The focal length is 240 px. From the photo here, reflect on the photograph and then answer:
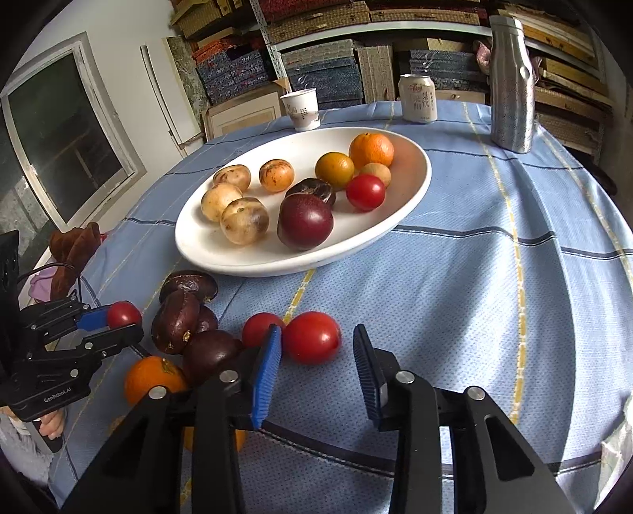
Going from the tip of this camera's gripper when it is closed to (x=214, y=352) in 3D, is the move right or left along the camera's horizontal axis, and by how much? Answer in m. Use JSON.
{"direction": "left", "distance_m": 0.056}

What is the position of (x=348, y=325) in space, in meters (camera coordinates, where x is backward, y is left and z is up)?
(-0.143, -0.018, -0.033)

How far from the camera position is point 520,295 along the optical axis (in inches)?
4.57

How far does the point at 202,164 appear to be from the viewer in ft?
1.543

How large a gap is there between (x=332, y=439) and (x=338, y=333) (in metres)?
0.057

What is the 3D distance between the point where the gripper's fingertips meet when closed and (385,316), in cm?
4.2

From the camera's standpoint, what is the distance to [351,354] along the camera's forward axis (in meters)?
0.130

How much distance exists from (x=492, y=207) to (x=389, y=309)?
0.140m

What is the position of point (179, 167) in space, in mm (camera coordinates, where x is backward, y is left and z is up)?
(-517, 358, 265)

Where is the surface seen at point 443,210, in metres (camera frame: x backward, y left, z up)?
(-0.187, -0.109, 0.052)

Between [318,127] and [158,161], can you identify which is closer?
[318,127]

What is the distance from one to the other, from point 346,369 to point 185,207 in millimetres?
234

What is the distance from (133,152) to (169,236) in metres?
1.281

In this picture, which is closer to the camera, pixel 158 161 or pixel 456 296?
pixel 456 296

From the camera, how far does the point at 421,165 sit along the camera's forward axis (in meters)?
0.183

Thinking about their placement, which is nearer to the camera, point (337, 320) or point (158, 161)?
point (337, 320)

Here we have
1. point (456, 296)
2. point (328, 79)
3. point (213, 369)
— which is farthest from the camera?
point (328, 79)

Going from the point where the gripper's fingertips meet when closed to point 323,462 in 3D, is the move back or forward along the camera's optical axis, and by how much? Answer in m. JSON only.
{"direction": "back", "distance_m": 0.037}

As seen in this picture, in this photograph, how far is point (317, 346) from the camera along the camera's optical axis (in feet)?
0.385

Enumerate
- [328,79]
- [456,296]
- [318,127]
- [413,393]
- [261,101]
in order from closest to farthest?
[413,393] < [456,296] < [318,127] < [328,79] < [261,101]

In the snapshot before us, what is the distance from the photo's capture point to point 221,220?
0.191m

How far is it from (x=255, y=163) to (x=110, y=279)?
0.280 m

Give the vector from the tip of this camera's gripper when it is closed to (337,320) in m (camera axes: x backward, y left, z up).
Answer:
(-0.018, -0.011, 0.005)

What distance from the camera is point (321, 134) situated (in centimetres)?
29.6

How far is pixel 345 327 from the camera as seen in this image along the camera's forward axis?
14.3cm

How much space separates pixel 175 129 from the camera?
1.168 m

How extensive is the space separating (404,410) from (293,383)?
7.6cm
